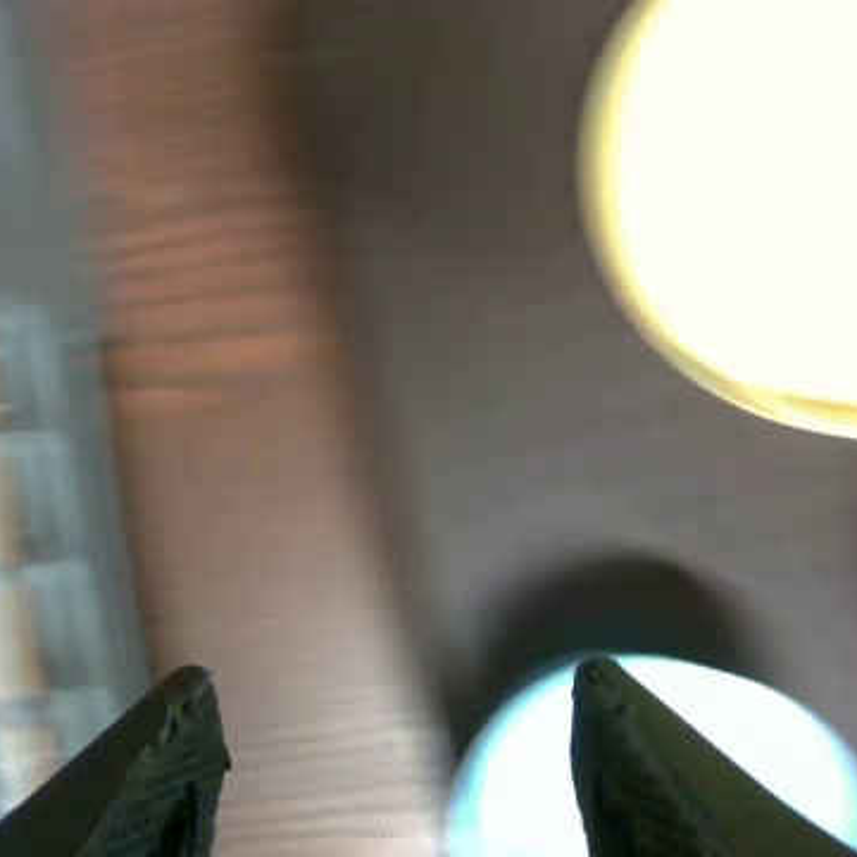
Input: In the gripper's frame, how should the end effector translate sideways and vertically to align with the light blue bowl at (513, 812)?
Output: 5.0 cm right, 17.8 cm down.
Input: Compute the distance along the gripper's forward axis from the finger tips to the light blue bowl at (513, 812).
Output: 12.1 cm.
